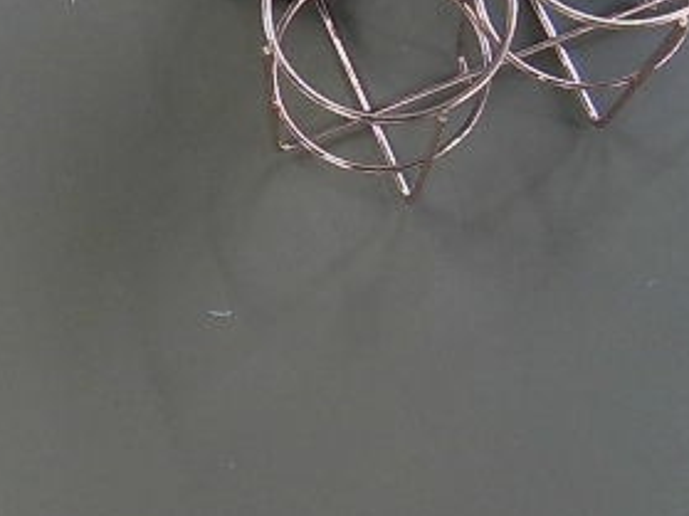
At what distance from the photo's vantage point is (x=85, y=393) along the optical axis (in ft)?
1.579

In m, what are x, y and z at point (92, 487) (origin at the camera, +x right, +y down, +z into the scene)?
(-0.105, 0.096, 0.473)

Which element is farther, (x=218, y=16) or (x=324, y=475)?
(x=218, y=16)

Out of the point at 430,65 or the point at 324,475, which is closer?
the point at 324,475

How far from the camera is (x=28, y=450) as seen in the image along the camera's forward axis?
475 millimetres

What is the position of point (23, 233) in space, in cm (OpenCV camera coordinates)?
(-14.1, -1.1, 49.5)

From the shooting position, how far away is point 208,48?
51.6 cm

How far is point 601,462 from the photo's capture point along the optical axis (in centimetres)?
48.2

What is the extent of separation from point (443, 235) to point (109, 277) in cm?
14.5

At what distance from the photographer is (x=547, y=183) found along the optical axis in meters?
0.507

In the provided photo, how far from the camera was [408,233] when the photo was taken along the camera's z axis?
0.501m

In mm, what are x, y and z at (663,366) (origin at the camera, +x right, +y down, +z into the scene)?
(132, 45, 491)

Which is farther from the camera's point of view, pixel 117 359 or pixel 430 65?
pixel 430 65

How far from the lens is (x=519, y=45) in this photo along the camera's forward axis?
52.1cm

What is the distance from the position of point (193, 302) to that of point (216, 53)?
11.4 cm

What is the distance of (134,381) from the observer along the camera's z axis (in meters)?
0.483

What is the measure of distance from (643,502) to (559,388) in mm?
56

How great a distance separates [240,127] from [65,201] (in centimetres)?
8.4

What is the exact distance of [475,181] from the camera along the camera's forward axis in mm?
507

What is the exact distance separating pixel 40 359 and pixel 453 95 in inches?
8.44

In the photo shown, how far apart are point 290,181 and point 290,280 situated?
4.4 cm
